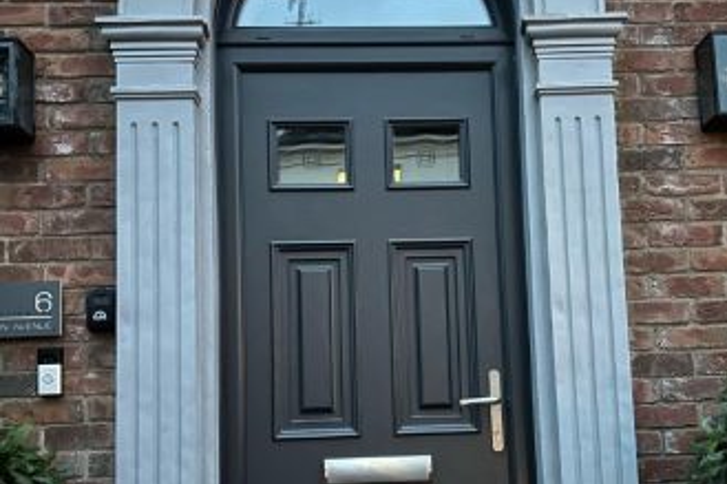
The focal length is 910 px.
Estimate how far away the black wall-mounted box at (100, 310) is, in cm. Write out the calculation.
Endpoints: (100, 286), (100, 333)
Actual span ≈ 14.9 cm
Span in pixels = 333 − 286 = 47 px
Distance from the camera = focal length × actual span / span in pixels = 910 × 14.9 / 47 = 288.5 cm
